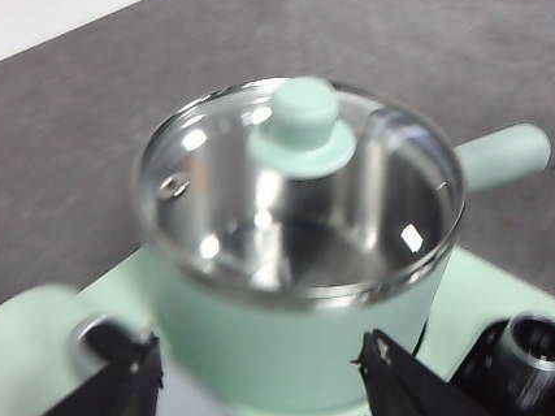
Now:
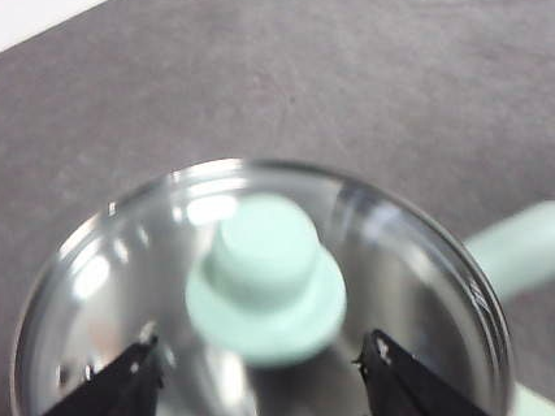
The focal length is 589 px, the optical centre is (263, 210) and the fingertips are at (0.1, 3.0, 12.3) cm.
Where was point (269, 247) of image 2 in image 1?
[306, 102]
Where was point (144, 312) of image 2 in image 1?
[222, 179]
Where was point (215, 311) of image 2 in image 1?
[268, 151]
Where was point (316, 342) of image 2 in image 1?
[333, 170]
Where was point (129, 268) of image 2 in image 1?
[215, 145]
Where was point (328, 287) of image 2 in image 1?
[343, 140]
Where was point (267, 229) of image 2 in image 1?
[305, 93]
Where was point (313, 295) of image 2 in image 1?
[333, 143]
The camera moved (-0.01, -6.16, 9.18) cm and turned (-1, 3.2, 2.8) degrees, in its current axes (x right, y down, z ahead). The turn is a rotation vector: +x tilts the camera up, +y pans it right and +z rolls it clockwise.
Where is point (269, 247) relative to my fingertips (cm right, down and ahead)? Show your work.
Same point in image 1: (306, 102)
Lens distortion: small
With the camera's turn undone = (306, 102) rotated by (1, -3.2, -2.8) degrees = (268, 90)
Disparity in y = 90 - 247 = -157 px
Pixels from centre = 90 - 210 = -120 px
Depth = (focal length × move down - pixels from centre × move ahead) / disparity = (589 × (-6.16) - (-120) × 9.18) / (-157) = (-3628.24 - (-1101.6)) / (-157) = -2526.64 / (-157) = 16.1 cm
Right of the camera = (x - centre x) × depth / focal length = (269 - 263) × 16.1 / 589 = 0.2 cm
Down from the camera = (y - centre y) × depth / focal length = (247 - 210) × 16.1 / 589 = 1.0 cm
From the fingertips = (right, down, depth) - fingertips = (0.2, 1.0, 16.1) - (0.1, 3.0, 12.3) = (0.1, -2.0, 3.8) cm
Between the fingers? no
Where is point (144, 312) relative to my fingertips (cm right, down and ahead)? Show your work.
Same point in image 1: (222, 179)
Lens distortion: small
With the camera's turn undone = (222, 179) rotated by (1, -3.2, -2.8) degrees = (187, 171)
Disparity in y = 171 - 312 = -141 px
Pixels from centre = 171 - 210 = -39 px
Depth = (focal length × move down - pixels from centre × move ahead) / disparity = (589 × (-6.16) - (-39) × 9.18) / (-141) = (-3628.24 - (-358.02)) / (-141) = -3270.22 / (-141) = 23.2 cm
Right of the camera = (x - centre x) × depth / focal length = (144 - 263) × 23.2 / 589 = -4.7 cm
Down from the camera = (y - centre y) × depth / focal length = (312 - 210) × 23.2 / 589 = 4.0 cm
From the fingertips = (right, down, depth) - fingertips = (-4.7, 4.0, 23.2) - (0.1, 3.0, 12.3) = (-4.8, 1.0, 10.9) cm
Between the fingers? no
